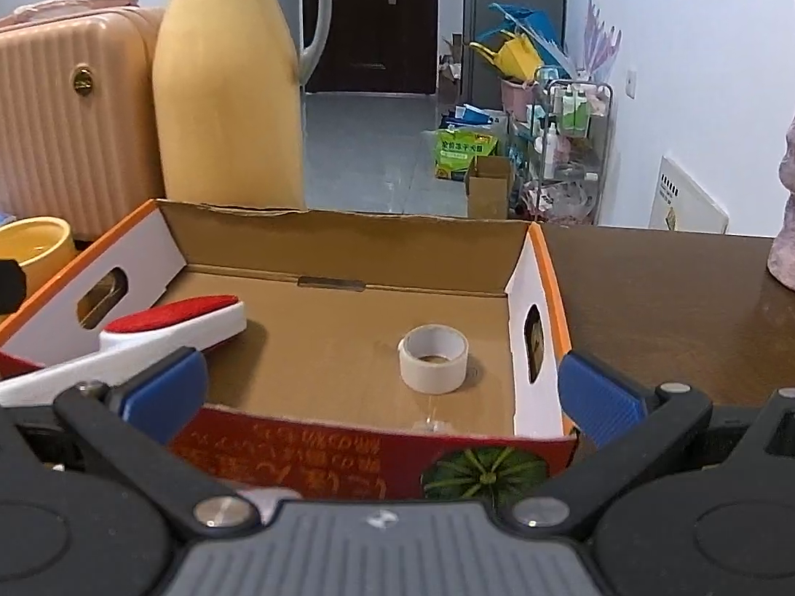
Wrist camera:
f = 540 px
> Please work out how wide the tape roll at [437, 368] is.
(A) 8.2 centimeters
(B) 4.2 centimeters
B
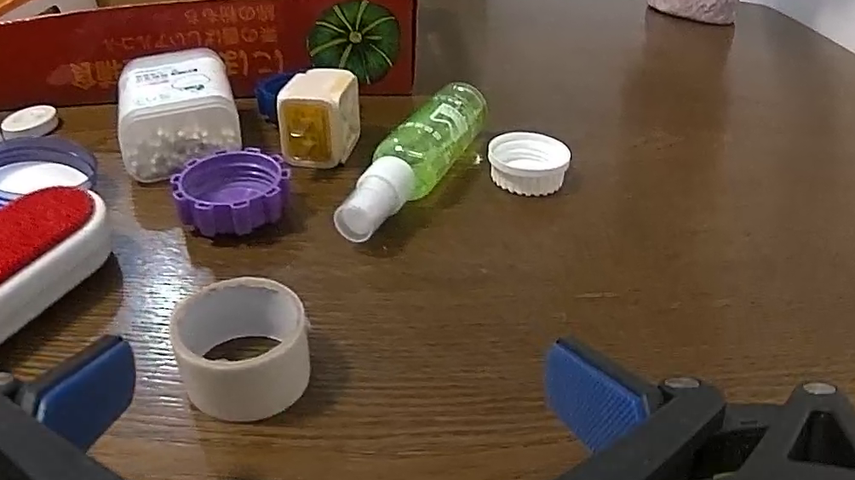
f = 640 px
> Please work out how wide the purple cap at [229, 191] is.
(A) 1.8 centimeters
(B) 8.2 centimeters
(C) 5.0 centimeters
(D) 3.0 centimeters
C
